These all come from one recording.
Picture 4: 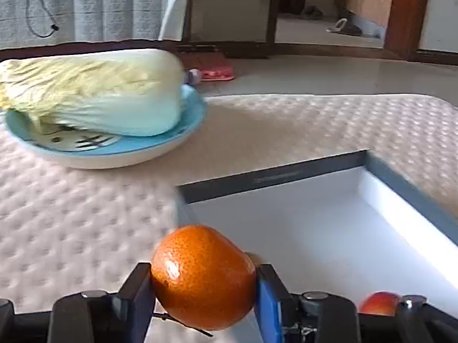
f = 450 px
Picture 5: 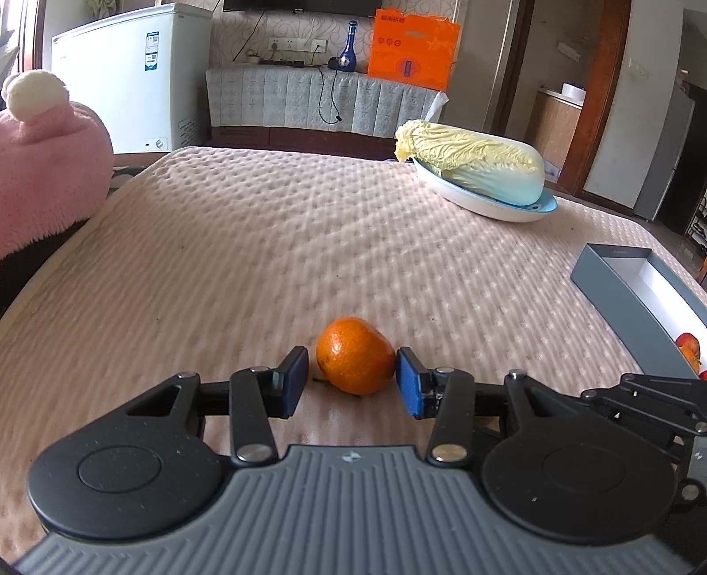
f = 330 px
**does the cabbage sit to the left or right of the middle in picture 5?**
right

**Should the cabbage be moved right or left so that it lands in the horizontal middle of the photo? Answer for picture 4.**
right

